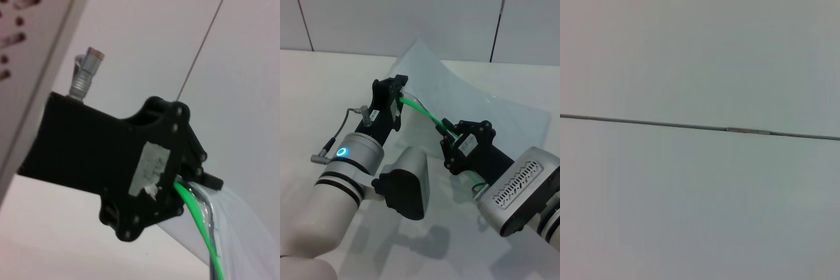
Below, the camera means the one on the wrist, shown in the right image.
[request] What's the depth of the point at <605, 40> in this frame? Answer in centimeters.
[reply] 42.8 cm
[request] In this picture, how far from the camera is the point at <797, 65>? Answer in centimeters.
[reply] 42.6 cm
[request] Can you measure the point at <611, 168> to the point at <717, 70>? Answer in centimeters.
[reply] 14.3 cm
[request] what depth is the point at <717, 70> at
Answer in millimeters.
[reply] 424 mm
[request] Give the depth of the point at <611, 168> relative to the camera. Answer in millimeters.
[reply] 406 mm
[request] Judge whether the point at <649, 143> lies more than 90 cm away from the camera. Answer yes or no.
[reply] No
